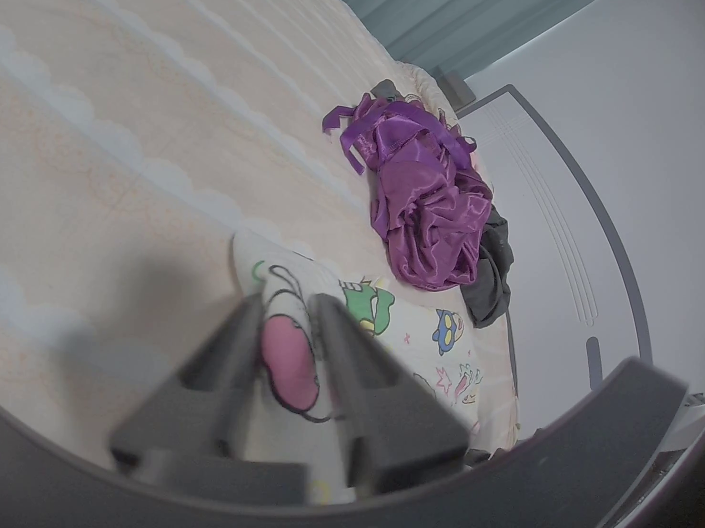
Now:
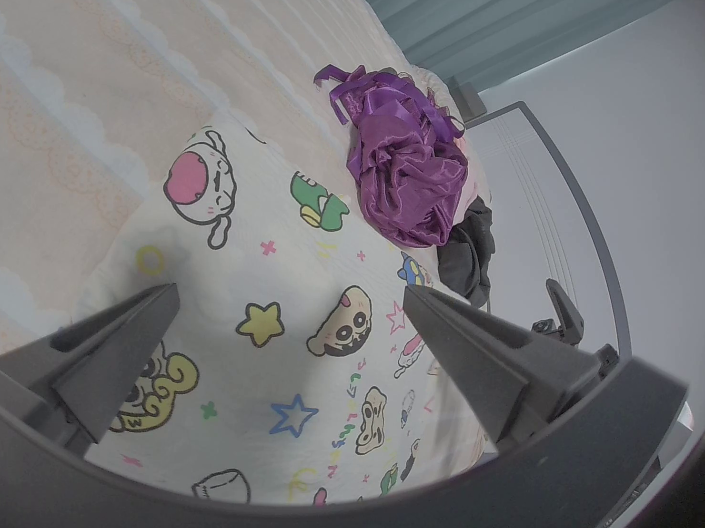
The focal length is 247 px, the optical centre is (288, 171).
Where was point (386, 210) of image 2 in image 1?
[420, 271]
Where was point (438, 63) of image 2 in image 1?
[421, 55]
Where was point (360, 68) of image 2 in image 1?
[366, 98]
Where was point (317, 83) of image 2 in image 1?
[327, 132]
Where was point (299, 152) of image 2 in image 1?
[328, 240]
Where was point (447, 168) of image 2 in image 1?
[472, 204]
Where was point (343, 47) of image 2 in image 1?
[339, 68]
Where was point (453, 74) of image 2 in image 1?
[437, 63]
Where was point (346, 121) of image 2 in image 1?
[362, 169]
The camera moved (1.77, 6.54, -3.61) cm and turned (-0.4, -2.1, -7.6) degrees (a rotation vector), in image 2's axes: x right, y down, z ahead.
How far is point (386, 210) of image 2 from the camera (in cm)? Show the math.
In image 1: (420, 271)
Lens distortion: too large to triangulate
Depth by eye ≈ 22.7 cm
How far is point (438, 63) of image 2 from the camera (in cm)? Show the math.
In image 1: (421, 55)
Lens distortion: too large to triangulate
Depth by eye ≈ 133.2 cm
